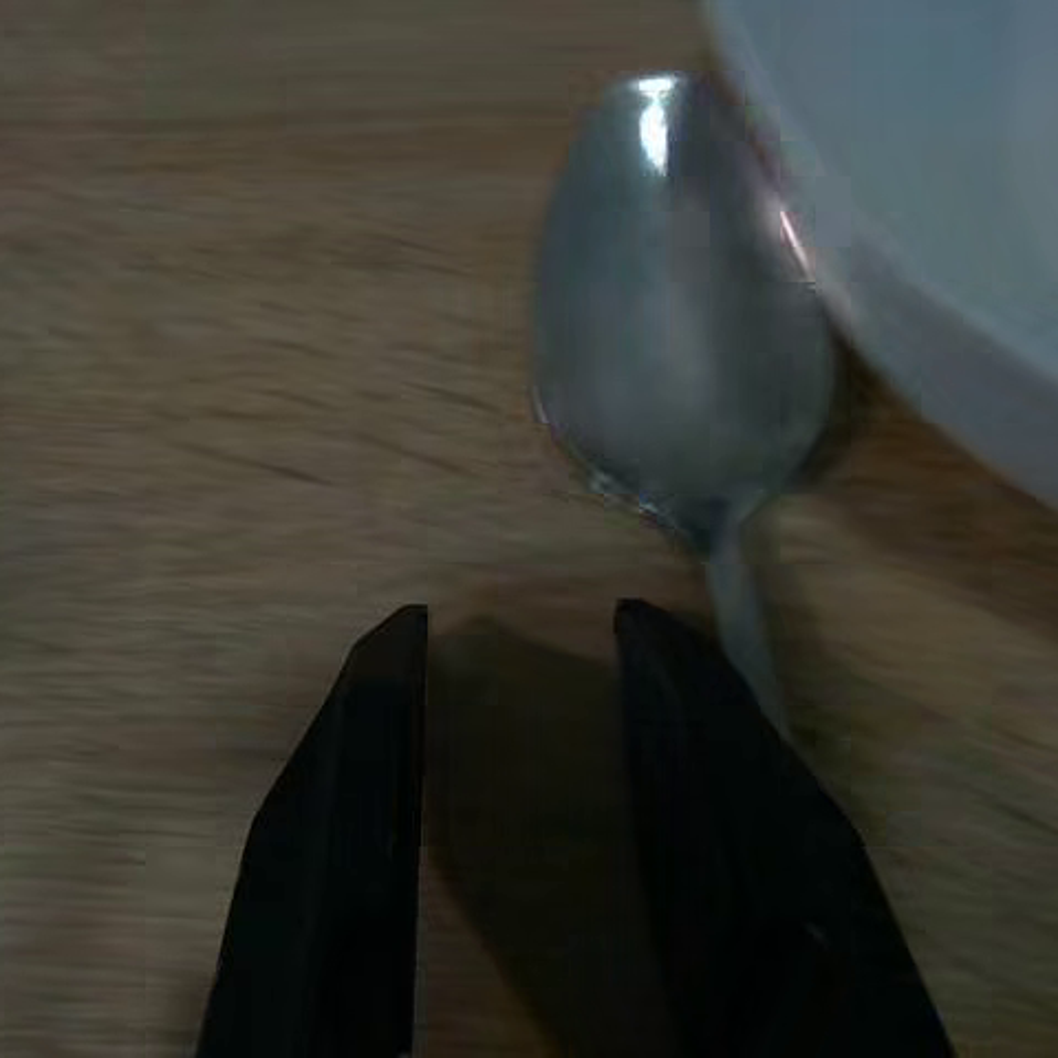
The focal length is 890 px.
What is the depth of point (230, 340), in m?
0.14
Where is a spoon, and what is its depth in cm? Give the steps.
Pixel: (684, 358)
Edges: (536, 386), (828, 413)
Apparent span = sqrt((828 - 536)^2 + (413 - 386)^2) = 293 px
True span: about 3.8 cm
Distance = focal length * true span / apparent span = 890 * 3.8 / 293 = 11.5 cm
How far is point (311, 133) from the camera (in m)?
0.17
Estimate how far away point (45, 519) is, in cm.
12.5
